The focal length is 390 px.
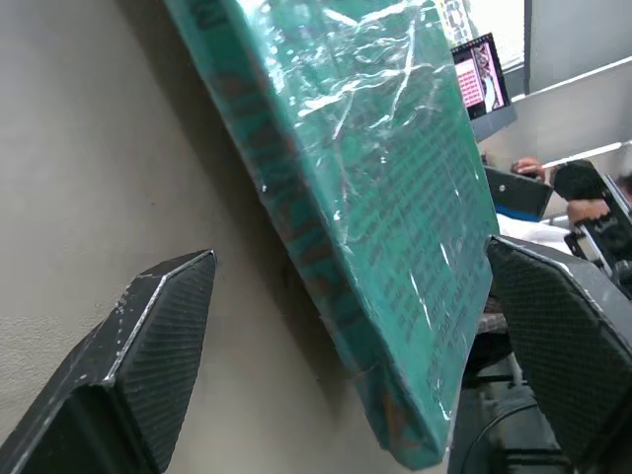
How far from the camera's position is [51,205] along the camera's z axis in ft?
0.282

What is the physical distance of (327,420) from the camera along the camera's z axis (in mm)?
152

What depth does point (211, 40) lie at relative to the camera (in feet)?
0.342

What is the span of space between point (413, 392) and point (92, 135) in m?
0.126

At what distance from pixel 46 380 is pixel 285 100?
0.085 metres

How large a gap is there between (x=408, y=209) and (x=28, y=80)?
0.424 ft

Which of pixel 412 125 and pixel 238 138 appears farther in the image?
pixel 412 125

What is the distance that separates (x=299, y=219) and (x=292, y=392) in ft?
0.210

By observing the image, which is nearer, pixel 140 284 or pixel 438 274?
pixel 140 284

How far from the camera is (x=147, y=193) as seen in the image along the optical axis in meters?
0.107

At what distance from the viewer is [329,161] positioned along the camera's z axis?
11.7 cm

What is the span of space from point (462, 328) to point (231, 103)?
0.485 ft

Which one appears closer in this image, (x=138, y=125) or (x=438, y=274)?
(x=138, y=125)

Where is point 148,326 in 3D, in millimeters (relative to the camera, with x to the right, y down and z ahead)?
(-29, 15, 66)

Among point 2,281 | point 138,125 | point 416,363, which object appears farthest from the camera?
point 416,363

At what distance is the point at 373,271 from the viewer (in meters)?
0.129

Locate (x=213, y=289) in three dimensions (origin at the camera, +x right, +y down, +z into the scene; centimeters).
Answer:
(-3.1, 1.5, 11.6)

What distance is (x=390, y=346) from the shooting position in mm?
128

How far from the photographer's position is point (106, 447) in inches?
2.34

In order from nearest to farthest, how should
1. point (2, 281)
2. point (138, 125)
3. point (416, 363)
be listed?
point (2, 281)
point (138, 125)
point (416, 363)

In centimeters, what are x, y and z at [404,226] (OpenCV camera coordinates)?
(3.5, -0.5, 15.4)

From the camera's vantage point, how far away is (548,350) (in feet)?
0.247
